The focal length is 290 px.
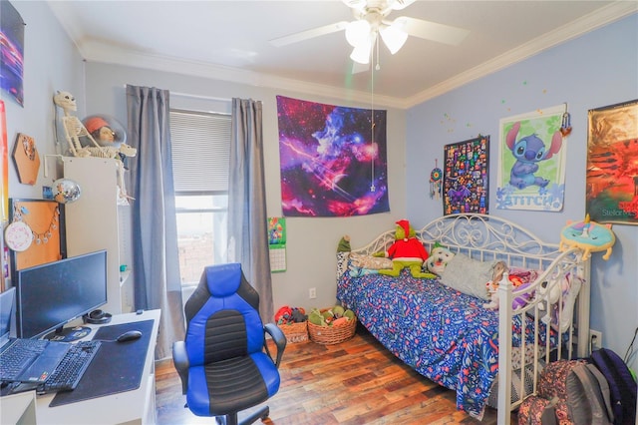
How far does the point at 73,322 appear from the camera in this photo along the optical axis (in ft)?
5.45

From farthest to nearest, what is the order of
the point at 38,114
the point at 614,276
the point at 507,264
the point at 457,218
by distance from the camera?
the point at 457,218, the point at 507,264, the point at 614,276, the point at 38,114

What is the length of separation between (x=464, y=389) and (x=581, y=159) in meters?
1.75

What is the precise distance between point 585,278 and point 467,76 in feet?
6.42

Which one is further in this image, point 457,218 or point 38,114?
point 457,218

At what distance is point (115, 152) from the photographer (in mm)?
1932

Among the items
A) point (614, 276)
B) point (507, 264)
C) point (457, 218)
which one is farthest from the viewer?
point (457, 218)

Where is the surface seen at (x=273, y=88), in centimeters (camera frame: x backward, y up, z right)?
(-287, 123, -45)

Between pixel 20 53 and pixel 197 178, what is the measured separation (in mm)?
1413

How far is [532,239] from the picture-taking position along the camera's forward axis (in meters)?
2.31

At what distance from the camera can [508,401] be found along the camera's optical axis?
1649 mm

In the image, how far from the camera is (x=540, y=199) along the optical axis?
2.25 meters

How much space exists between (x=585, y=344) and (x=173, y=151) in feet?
11.3

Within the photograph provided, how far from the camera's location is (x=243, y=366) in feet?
5.56

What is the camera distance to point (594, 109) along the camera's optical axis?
6.39 ft

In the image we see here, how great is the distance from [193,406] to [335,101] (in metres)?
2.90

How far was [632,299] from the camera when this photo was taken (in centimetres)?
180

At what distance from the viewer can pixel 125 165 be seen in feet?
7.52

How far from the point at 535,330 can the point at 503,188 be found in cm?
125

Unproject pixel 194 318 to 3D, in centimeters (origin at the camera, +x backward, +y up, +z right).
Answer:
(-174, -64, -75)

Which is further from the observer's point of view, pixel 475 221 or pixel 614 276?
pixel 475 221

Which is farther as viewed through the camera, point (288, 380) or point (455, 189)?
point (455, 189)

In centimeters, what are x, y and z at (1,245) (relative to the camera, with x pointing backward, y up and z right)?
(-120, -14, -131)
